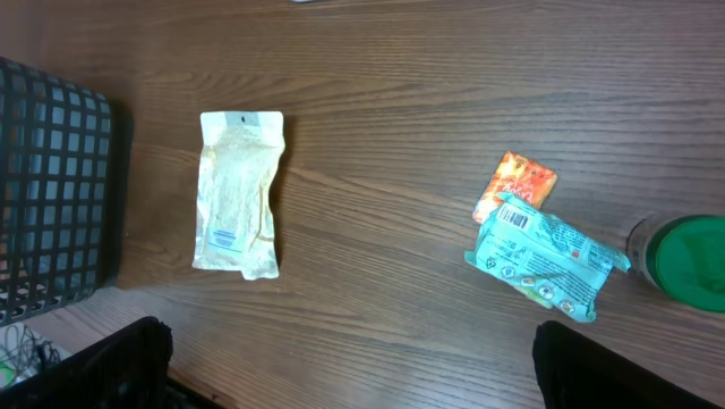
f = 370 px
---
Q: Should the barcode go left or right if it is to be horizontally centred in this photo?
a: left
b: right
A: a: left
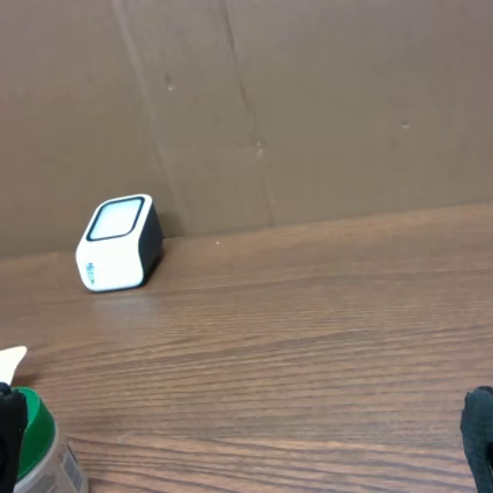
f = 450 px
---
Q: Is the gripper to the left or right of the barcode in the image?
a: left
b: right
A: b: right
